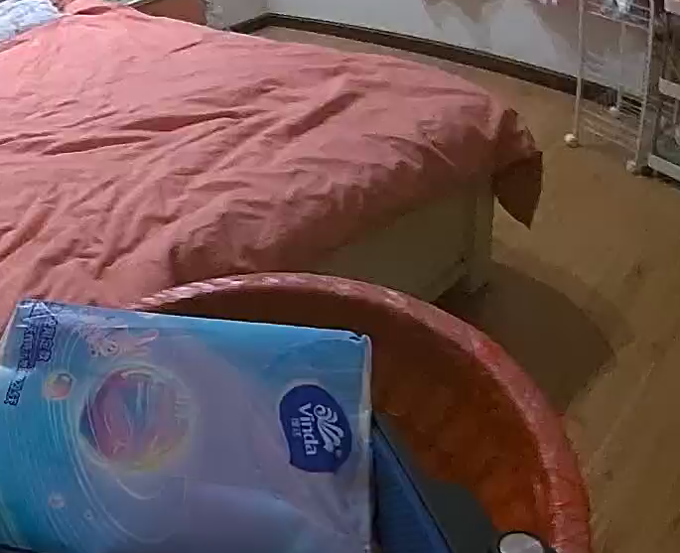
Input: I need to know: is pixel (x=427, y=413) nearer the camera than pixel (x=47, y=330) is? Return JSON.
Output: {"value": false}
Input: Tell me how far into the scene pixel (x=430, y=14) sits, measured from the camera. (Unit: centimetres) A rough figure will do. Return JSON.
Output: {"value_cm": 244}
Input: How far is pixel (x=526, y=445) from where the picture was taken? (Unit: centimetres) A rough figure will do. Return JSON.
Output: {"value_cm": 24}
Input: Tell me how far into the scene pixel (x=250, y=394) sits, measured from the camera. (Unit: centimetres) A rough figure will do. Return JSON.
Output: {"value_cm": 11}
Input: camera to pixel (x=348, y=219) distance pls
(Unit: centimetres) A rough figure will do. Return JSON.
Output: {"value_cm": 87}
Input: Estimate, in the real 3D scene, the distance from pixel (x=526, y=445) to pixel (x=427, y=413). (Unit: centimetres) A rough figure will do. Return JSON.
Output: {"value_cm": 8}
